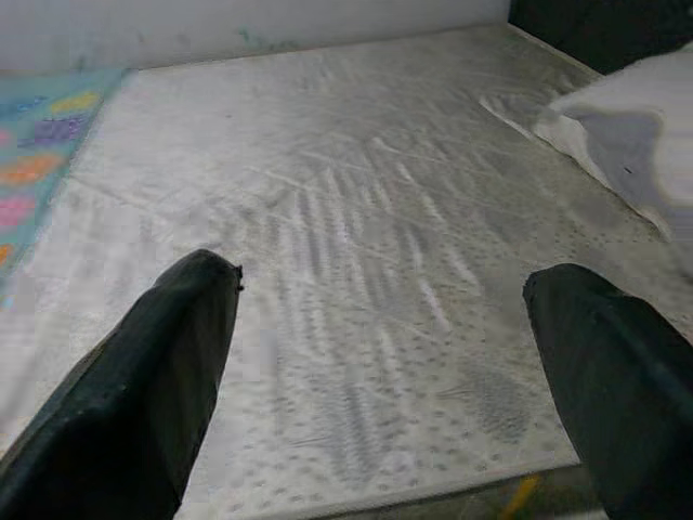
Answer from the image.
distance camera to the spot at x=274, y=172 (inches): 32.7
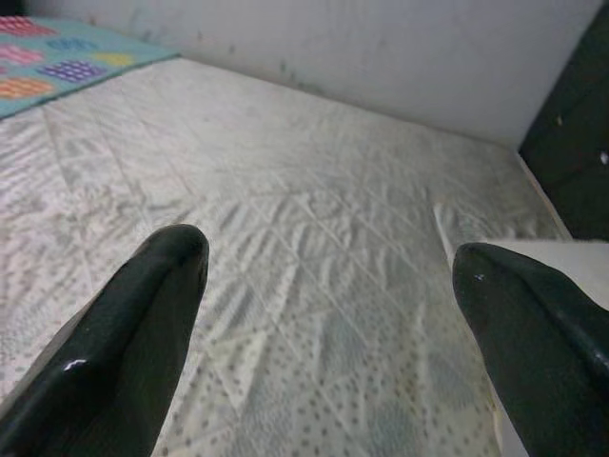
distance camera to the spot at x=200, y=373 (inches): 16.9
